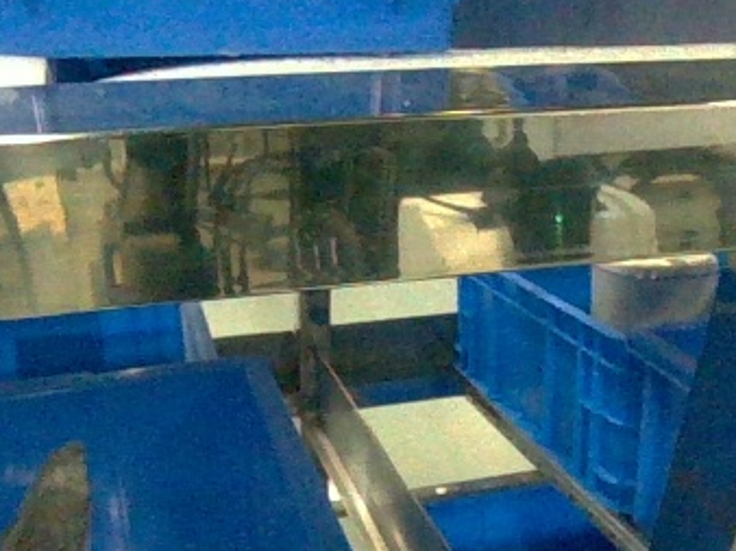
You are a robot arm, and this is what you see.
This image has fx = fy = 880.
**Question:** Depth comparison between the blue crate at pixel <164, 543> and the spot at <83, 46>: which is farther?
**Answer:** The blue crate at pixel <164, 543> is deeper.

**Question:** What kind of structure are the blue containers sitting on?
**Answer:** A metal rack or frame

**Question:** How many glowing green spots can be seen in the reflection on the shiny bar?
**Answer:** There is one glowing green spot.

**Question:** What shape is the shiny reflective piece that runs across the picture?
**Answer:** A long, flat, straight bar

